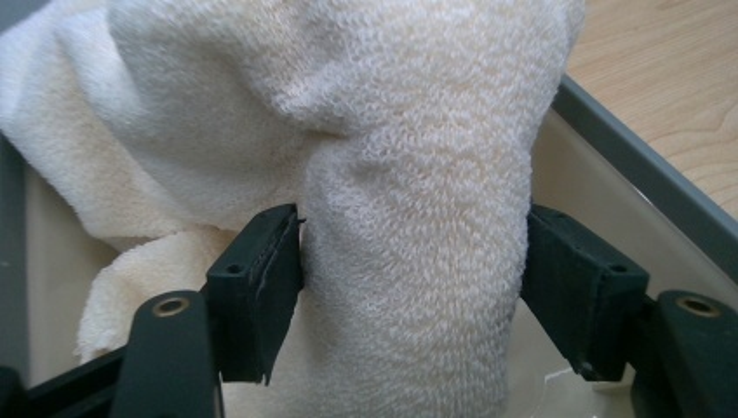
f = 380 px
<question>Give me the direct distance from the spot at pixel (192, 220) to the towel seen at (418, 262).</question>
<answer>The distance is about 9.6 cm.</answer>
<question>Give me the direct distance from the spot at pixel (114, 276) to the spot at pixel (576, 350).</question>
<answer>The distance is about 14.4 cm.</answer>
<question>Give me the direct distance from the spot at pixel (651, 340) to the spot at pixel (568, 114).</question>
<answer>The distance is about 9.5 cm.</answer>
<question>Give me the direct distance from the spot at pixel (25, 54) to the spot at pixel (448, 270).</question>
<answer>The distance is about 16.1 cm.</answer>
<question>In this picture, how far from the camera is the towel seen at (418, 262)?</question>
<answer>Roughly 7.5 cm from the viewpoint.</answer>
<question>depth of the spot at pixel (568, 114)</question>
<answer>Looks like 13.6 cm.</answer>
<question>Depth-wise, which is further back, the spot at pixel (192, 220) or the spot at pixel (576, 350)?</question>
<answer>The farther one is the spot at pixel (192, 220).</answer>
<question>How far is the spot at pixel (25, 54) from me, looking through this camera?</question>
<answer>Close to 13.1 cm.</answer>
